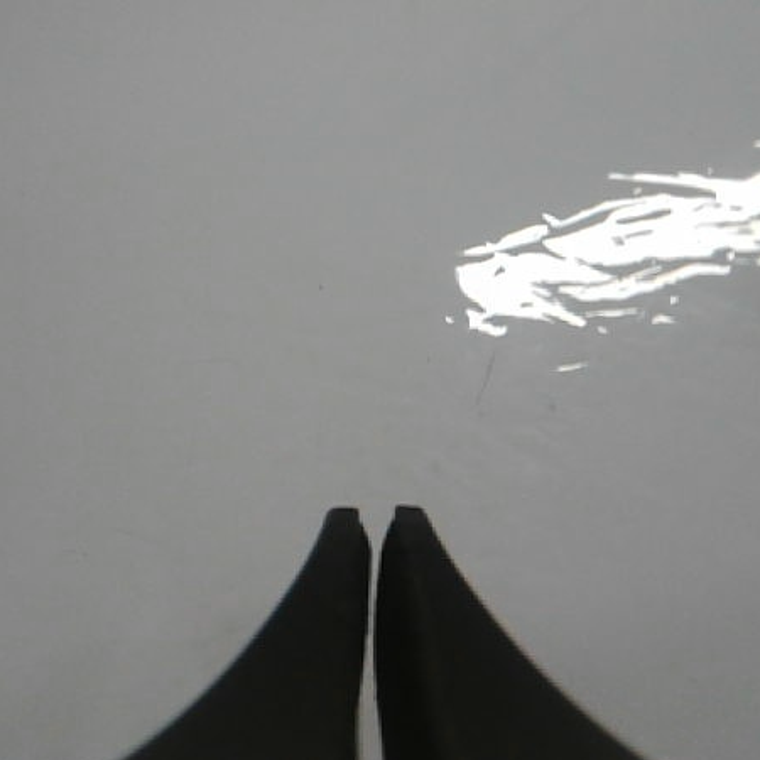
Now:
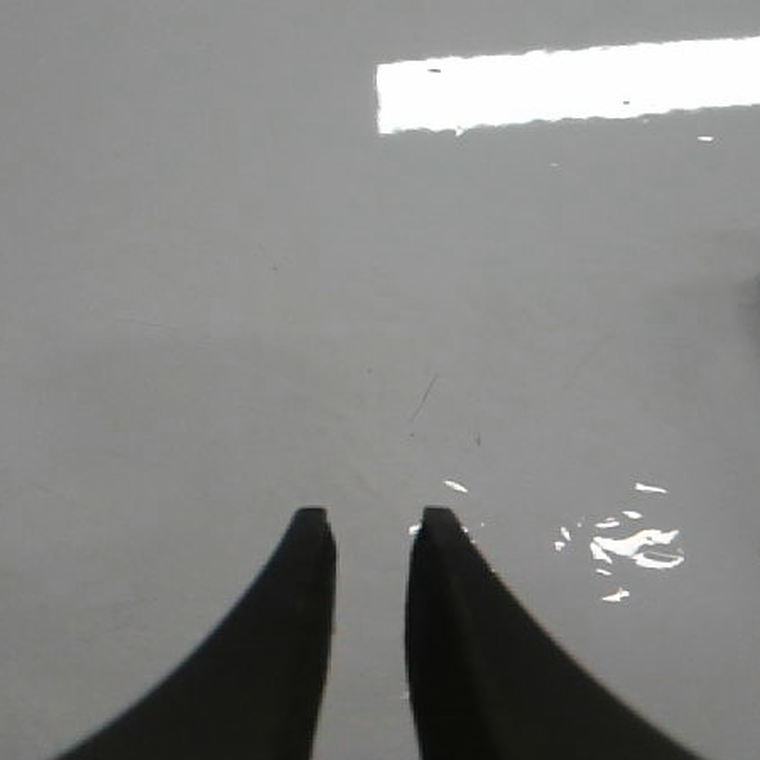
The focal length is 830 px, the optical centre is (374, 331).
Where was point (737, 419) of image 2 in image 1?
out of view
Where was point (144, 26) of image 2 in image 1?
[181, 117]
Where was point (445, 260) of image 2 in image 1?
[481, 244]
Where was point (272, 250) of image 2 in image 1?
[315, 270]
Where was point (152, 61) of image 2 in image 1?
[190, 142]
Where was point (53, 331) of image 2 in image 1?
[123, 383]
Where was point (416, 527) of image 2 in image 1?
[503, 506]
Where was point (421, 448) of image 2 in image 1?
[492, 424]
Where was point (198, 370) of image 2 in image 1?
[259, 392]
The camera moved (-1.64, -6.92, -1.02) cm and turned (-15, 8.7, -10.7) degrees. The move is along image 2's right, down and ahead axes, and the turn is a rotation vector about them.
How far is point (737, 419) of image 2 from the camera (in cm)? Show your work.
In image 1: out of view, so can't triangulate
Estimated depth ≈ 25.2 cm
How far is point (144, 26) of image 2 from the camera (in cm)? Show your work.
In image 1: (181, 117)
Lens distortion: small
Corrected for the turn = (181, 117) rotated by (15, -8.7, 10.7) degrees = (84, -208)
Disparity in y = -208 - 26 = -234 px
Pixels from centre = -208 - 331 = -539 px
Depth = (focal length · move down - pixels from centre · move ahead) / disparity = (830 · (-6.92) - (-539) · (-1.02)) / (-234) = (-5743.6 - 549.78) / (-234) = -6293.38 / (-234) = 26.9 cm
